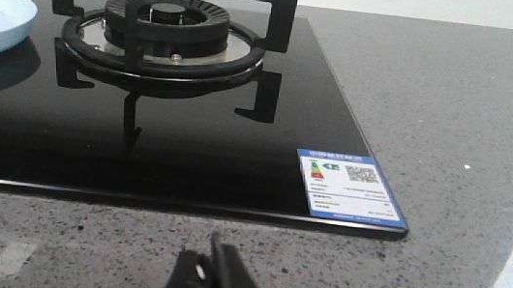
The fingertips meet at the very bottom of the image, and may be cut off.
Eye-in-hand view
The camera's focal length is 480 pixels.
Prompt: What's the approach distance from the fingertips to the blue label at 347,187? Tell me briefly.
Response: Looks like 13.5 cm.

Prompt: The blue label at 347,187 sits on which side of the fingers, left or right? Tell me briefly.
Response: Going by the photo, right.

